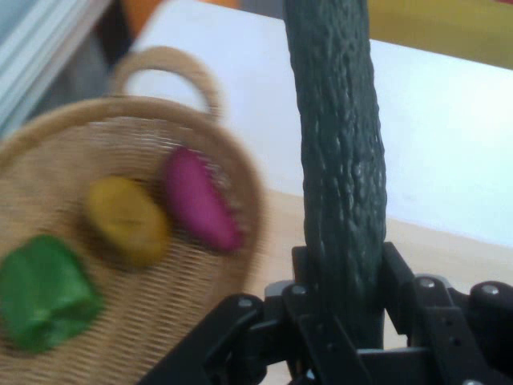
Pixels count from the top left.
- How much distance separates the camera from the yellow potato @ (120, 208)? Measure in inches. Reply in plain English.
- The distance from the camera to the yellow potato @ (120, 208) is 15.9 in.
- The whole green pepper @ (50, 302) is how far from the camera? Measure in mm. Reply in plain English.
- The z-distance from the camera to the whole green pepper @ (50, 302) is 357 mm.
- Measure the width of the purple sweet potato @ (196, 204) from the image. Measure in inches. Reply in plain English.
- The physical width of the purple sweet potato @ (196, 204) comes out to 1.8 in.
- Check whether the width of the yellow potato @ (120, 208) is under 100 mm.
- Yes.
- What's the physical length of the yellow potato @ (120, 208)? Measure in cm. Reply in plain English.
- Measured along its longest side, the yellow potato @ (120, 208) is about 8.5 cm.
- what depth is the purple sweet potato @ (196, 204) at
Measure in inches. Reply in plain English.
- The estimated depth of the purple sweet potato @ (196, 204) from the camera is 16.8 in.
